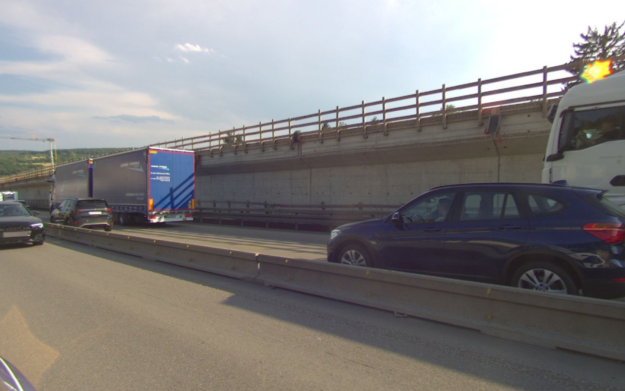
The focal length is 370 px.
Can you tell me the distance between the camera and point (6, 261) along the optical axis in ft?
30.1

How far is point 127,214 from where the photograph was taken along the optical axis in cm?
1973

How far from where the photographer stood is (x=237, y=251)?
1038cm

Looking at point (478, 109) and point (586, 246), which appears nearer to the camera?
point (586, 246)

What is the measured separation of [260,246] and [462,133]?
9074 mm

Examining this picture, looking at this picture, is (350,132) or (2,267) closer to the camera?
(2,267)

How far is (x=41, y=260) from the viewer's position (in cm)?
924

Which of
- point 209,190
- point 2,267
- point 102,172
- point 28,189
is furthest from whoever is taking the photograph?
point 28,189

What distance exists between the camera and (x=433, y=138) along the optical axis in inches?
610

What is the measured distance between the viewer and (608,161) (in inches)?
260

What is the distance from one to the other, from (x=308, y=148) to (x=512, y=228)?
52.1ft

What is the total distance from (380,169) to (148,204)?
1145 cm

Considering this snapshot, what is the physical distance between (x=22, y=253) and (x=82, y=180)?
52.0ft

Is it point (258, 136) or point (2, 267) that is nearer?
point (2, 267)

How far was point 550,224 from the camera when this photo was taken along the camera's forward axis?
436 cm

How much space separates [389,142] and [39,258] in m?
13.4

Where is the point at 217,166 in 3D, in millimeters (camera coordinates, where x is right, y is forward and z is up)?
(-6604, 25627, 1968)

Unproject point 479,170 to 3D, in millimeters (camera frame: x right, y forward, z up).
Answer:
(6857, 15307, 998)

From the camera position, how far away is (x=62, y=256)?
9875 millimetres

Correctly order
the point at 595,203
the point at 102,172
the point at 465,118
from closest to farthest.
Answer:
the point at 595,203
the point at 465,118
the point at 102,172

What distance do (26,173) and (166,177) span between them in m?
65.2

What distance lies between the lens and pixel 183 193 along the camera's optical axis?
19.2m

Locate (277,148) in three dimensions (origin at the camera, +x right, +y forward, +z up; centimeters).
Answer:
(-202, 2152, 267)
